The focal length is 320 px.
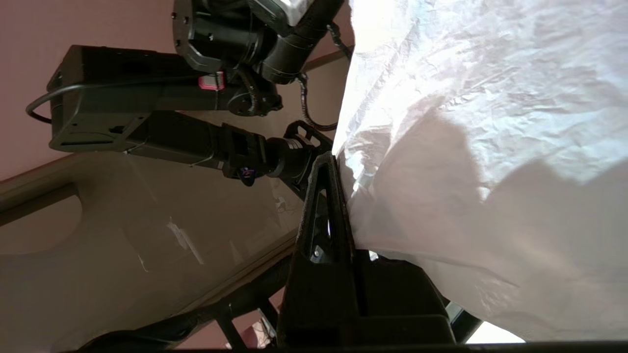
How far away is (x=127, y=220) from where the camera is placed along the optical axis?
0.77 meters

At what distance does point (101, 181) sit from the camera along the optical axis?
715 mm

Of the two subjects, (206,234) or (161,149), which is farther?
(206,234)

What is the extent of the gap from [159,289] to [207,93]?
71.0cm

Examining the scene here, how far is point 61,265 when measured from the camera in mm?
714

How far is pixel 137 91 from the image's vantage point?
33.0 centimetres

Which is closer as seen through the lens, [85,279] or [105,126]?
[105,126]

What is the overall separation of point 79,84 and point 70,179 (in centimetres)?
49.9

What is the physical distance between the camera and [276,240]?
1.06m

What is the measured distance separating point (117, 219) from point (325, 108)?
694 millimetres

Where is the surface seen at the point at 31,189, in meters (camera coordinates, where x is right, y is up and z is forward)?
(-0.596, -0.030, 0.658)

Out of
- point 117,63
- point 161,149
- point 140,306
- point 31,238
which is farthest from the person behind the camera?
point 140,306

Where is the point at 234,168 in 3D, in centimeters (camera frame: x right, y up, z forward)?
(-14.2, 1.4, 55.5)

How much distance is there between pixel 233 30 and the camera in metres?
0.31

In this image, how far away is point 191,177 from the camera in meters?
0.83

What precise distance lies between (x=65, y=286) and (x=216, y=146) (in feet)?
1.83

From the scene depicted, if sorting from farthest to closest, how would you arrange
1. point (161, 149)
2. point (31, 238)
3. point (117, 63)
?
point (31, 238), point (161, 149), point (117, 63)

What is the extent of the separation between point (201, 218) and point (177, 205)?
79 millimetres

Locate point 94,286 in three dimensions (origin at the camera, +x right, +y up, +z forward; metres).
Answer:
(-0.539, -0.270, 0.764)

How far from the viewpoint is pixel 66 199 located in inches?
26.74

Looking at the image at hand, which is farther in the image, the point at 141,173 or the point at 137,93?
the point at 141,173

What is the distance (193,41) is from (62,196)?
59.8 cm

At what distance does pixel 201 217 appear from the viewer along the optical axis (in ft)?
2.88
